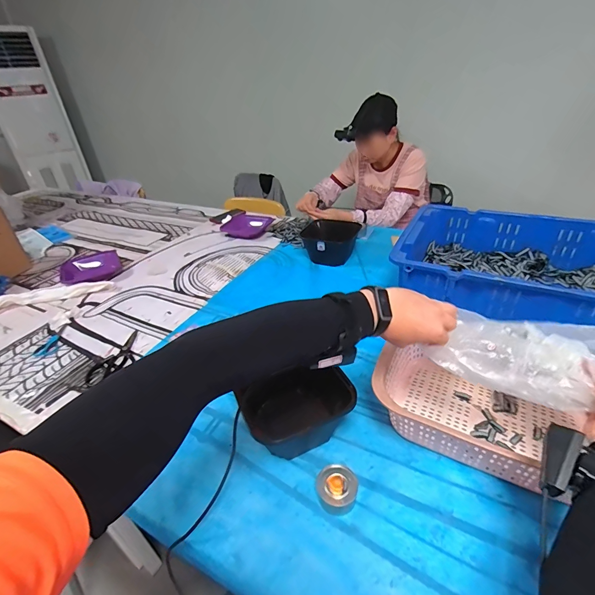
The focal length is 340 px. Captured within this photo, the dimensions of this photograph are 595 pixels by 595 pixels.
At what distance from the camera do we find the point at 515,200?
7.128 feet

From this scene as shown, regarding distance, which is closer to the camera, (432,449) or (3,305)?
(432,449)

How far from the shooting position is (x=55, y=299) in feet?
3.78

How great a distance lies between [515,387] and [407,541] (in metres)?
0.26

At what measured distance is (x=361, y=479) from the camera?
53.7 centimetres

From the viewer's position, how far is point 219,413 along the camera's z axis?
662 mm

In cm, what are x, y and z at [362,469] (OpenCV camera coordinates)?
(10.5, 28.0, 55.1)

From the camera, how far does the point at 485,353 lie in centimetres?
48.1

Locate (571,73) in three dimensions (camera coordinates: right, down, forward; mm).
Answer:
(1480, -1212, 1831)

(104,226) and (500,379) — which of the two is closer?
(500,379)

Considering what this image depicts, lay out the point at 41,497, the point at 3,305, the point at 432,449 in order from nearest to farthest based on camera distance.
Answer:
the point at 41,497 < the point at 432,449 < the point at 3,305

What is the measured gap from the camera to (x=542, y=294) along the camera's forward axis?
0.69m

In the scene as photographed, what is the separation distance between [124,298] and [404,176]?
119.3cm

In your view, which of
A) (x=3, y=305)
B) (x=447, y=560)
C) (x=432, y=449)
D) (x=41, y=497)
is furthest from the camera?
(x=3, y=305)

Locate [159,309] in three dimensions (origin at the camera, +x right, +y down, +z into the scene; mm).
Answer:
(-428, 38, 1050)

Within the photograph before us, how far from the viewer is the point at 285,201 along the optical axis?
2220mm

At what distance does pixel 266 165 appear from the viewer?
2.01m

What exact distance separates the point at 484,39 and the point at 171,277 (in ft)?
6.84

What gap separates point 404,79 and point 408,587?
7.512 ft

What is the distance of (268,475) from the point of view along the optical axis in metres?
0.55

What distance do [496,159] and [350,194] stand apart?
111.4 cm

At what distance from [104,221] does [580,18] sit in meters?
2.87
